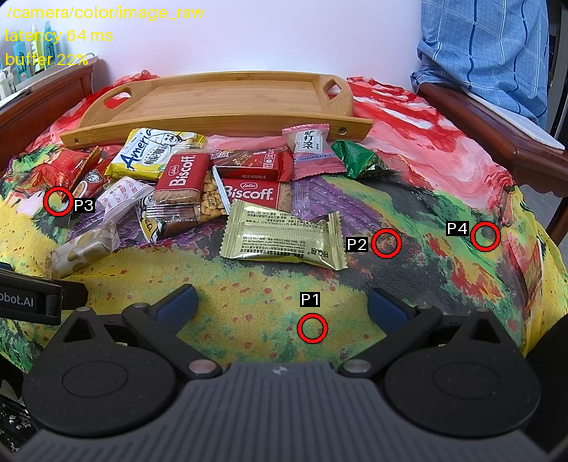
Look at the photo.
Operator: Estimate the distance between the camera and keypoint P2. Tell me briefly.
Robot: Roughly 175 mm from the viewpoint.
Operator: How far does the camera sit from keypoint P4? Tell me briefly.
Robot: About 178 mm.
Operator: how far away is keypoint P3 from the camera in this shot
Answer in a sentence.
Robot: Keypoint P3 sits about 196 mm away.
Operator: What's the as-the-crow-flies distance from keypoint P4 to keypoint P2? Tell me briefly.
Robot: Straight line: 102 mm.
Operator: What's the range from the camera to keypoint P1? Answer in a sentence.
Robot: I'd say 140 mm.
